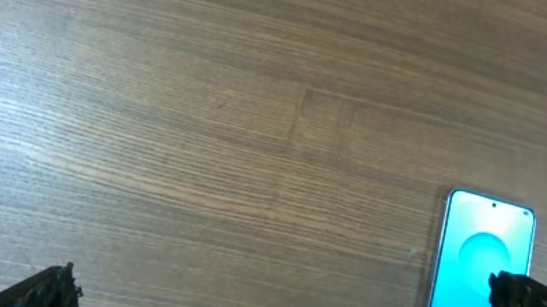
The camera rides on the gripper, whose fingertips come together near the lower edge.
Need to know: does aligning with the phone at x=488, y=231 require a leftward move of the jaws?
no
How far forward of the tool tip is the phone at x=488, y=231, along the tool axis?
187 mm in the pointing direction.
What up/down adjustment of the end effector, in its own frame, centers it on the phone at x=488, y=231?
Go 131 mm down.
